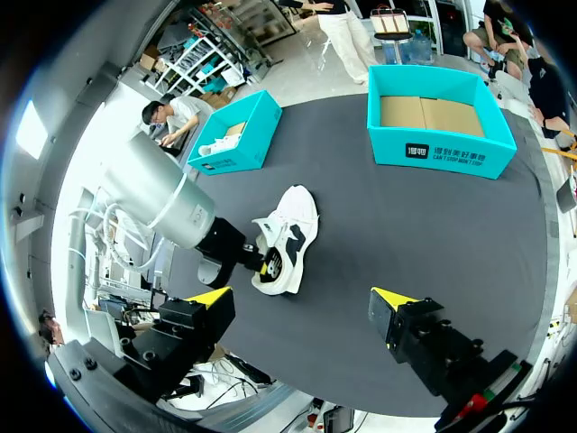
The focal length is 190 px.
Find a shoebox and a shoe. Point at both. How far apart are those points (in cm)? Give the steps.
Shoebox: pixel (257, 110), depth ≈ 58.5 cm
Shoe: pixel (289, 229), depth ≈ 44.3 cm
Offset across the image ≈ 44.0 cm
Depth offset = 58.5 − 44.3 = 14.2 cm
Straight-line distance = √(offset across the image² + depth offset²) = √(44.0² + 14.2²) = 46.2 cm
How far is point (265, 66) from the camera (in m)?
2.572
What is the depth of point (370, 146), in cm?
48.9
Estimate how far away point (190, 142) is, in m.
1.180
